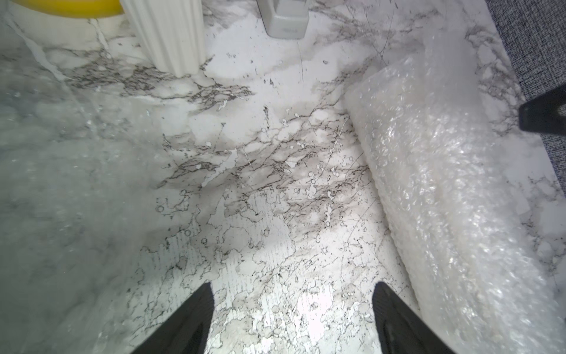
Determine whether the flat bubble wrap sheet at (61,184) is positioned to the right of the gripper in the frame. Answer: No.
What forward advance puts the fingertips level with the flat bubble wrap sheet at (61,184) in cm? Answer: 7.2 cm.
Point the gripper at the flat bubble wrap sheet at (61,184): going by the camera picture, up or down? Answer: Up.
